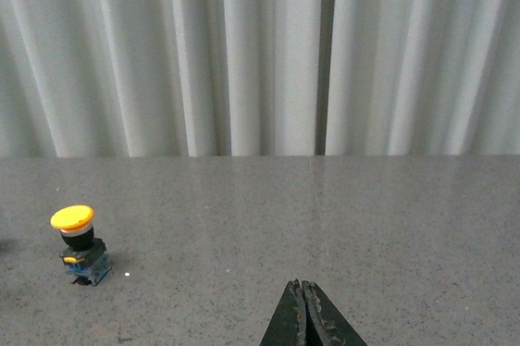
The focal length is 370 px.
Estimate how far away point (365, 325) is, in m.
0.33
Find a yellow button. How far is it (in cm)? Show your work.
Location: (71, 218)
Edges: (51, 218), (92, 218)
Size in the image = 92 - 51 = 41 px
True size ≈ 3.6 cm
Depth = focal length * true size / size in the image = 370 * 3.6 / 41 = 32.5 cm
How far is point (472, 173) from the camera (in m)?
0.60
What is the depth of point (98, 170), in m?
0.62
